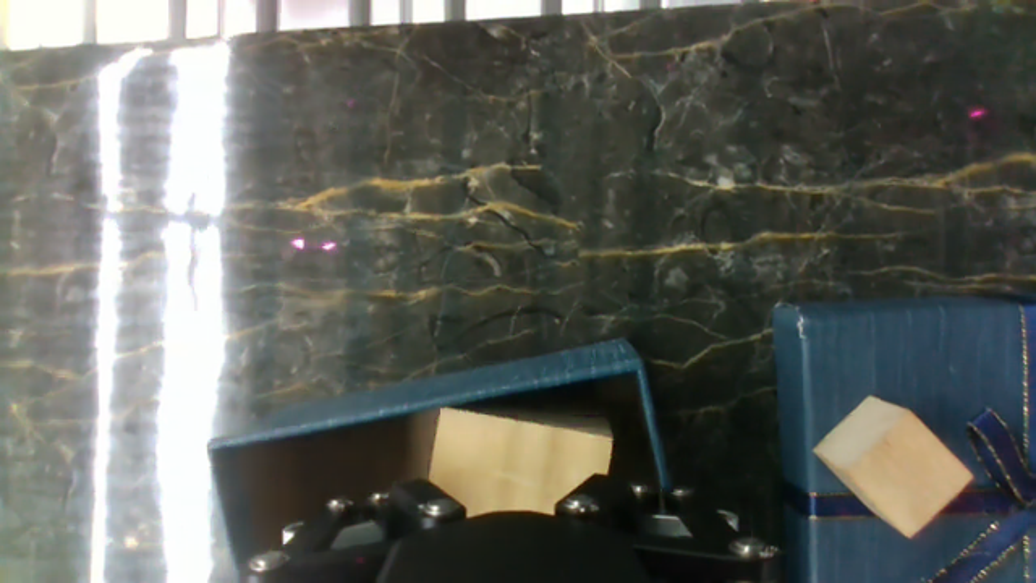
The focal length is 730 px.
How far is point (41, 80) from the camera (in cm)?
31.2
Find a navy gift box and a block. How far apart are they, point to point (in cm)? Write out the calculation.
Navy gift box: pixel (923, 353), depth: about 25.8 cm
Block: pixel (886, 455), depth: about 23.1 cm
Offset in the image plane: about 4.0 cm
Depth offset = 25.8 - 23.1 = 2.7 cm
Total distance = sqrt(offset in the image plane^2 + depth offset^2) = sqrt(4.0^2 + 2.7^2) = 4.8 cm
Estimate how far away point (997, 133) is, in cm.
28.4
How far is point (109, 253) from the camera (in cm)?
31.3
